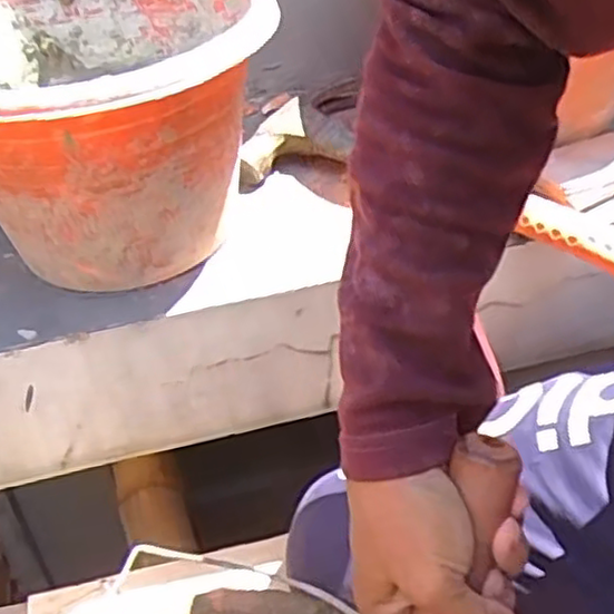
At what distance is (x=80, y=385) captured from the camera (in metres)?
0.49

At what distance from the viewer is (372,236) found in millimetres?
351

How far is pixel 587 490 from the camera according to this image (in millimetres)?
442

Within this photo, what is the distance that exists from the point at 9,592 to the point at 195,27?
2.628 feet

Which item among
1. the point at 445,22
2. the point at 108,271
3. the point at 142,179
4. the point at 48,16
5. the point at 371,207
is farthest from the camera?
the point at 48,16

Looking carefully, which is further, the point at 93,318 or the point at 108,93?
the point at 93,318

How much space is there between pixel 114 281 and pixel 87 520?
23.71 inches

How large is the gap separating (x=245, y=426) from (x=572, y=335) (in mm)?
267

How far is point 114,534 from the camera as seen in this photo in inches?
39.75

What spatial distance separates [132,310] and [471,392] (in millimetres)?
225

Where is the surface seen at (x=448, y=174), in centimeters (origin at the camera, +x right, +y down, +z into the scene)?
(6.2, -5.8, 33.3)

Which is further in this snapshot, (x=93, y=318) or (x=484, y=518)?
(x=93, y=318)

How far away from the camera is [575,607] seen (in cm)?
45.7

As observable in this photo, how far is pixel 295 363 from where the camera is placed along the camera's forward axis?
1.764 feet

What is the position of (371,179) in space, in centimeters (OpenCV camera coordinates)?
(3.0, -5.9, 35.1)

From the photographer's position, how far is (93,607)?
60.2 cm

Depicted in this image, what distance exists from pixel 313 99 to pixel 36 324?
0.29 meters

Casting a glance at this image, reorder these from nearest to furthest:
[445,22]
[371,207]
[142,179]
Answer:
[445,22], [371,207], [142,179]

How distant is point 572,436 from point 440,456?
0.13 metres

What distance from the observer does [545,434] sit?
0.47m

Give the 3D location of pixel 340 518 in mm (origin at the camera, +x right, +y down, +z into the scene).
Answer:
(23, 148, 540)

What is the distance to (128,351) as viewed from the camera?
48.5 centimetres

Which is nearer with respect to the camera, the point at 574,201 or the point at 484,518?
the point at 484,518
